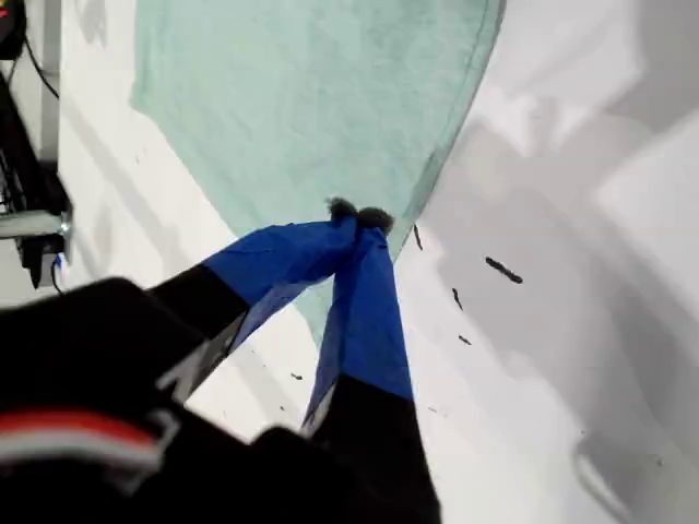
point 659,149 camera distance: 15 centimetres.
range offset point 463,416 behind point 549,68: 5 centimetres.
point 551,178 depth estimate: 17 centimetres.
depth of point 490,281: 20 centimetres.
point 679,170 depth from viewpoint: 15 centimetres.
